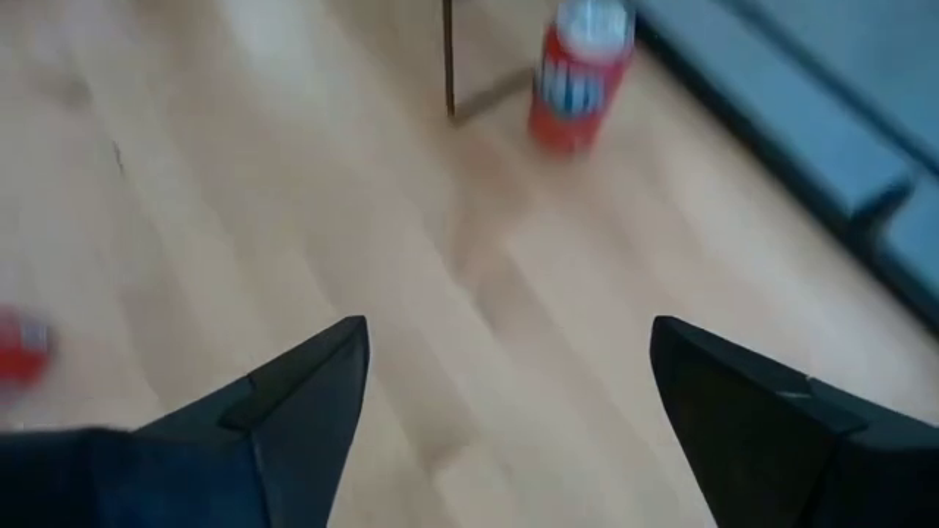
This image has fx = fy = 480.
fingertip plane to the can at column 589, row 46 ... 10 inches
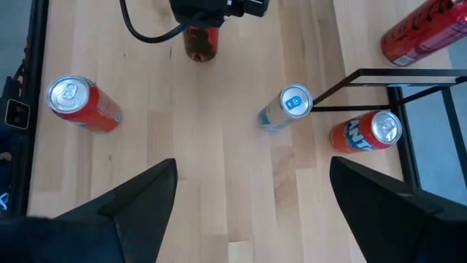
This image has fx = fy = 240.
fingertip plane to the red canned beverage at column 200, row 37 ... 13 inches
